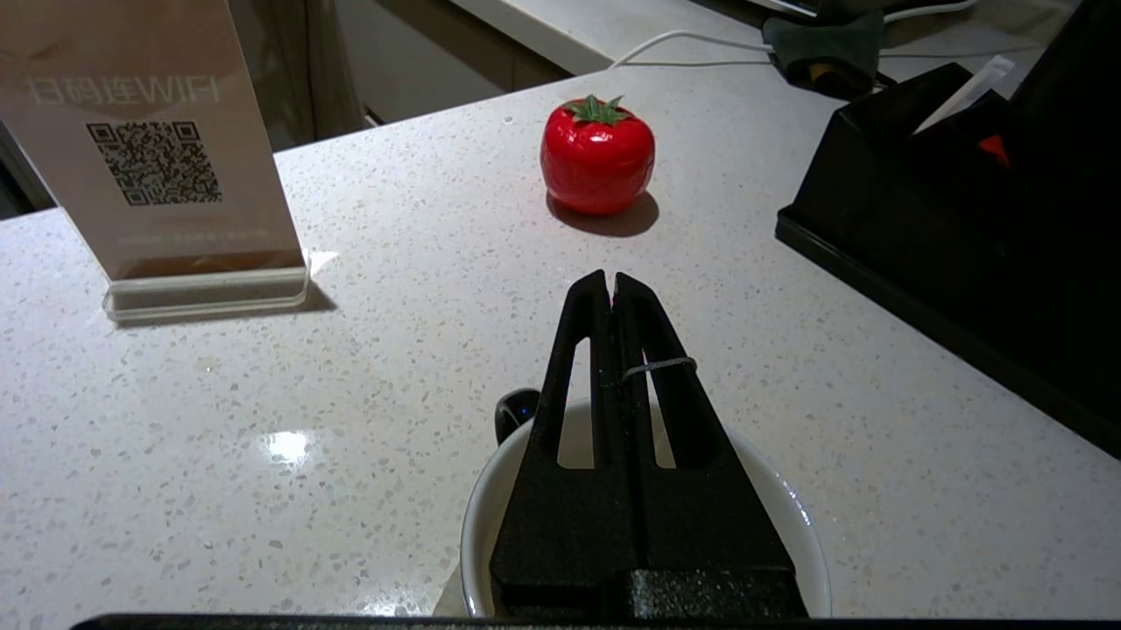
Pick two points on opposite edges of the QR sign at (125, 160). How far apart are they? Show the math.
True span: about 10.5 cm
Opposite edges: (45, 185), (262, 118)
Span in pixels = sqrt((262 - 45)^2 + (185 - 118)^2) = 227 px
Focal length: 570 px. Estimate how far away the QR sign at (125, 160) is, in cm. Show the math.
Distance from the camera = focal length * true span / span in pixels = 570 * 10.5 / 227 = 26.4 cm
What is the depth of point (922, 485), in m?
0.272
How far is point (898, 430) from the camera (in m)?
0.293
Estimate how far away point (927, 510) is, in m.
0.263
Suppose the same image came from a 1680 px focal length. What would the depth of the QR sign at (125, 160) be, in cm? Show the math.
Distance from the camera = focal length * true span / span in pixels = 1680 * 10.5 / 227 = 77.7 cm
